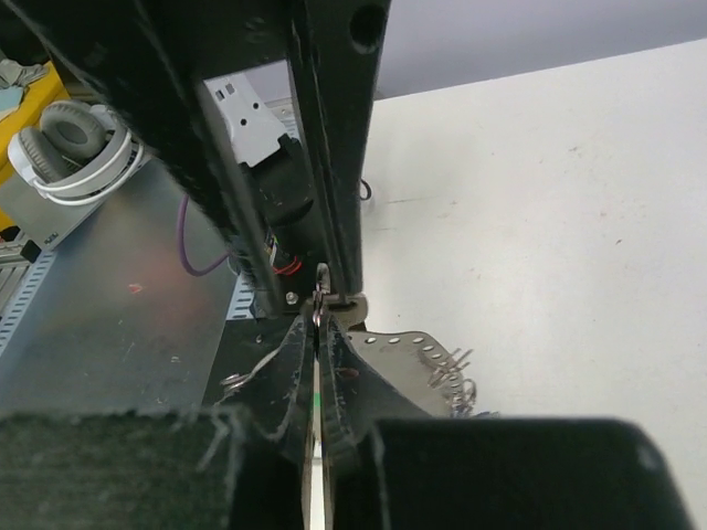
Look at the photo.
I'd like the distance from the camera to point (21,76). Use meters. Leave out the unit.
2.306
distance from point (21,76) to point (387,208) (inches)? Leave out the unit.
102.8
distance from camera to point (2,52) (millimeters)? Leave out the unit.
2387
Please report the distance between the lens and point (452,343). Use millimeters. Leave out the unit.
439
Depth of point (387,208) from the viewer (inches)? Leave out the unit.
22.2
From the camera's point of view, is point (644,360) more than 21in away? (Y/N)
N.
